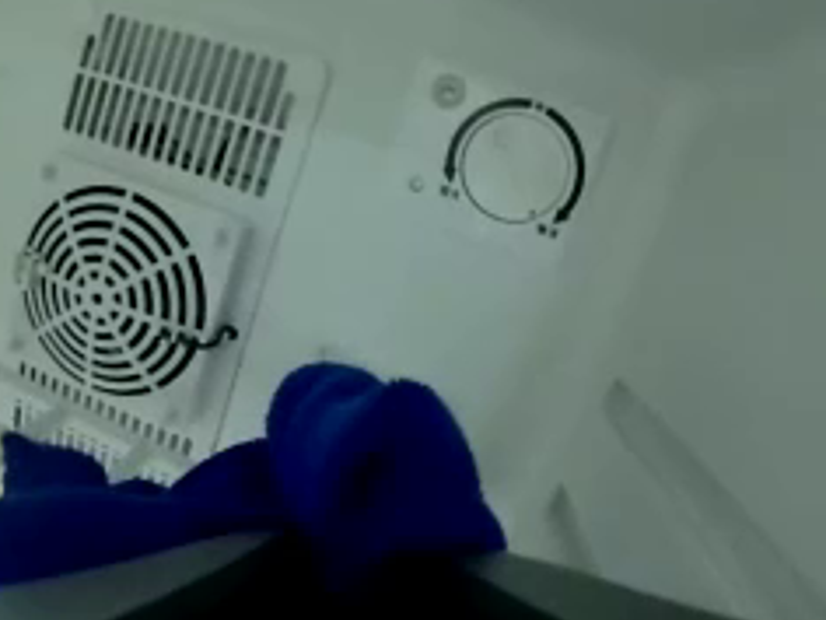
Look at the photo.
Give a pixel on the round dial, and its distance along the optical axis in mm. x=516, y=159, 167 millimeters
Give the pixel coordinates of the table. I can't find the table in this picture.
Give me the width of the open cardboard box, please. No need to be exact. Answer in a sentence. I can't answer that: there isn't an open cardboard box in the photo.
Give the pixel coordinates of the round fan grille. x=127, y=288
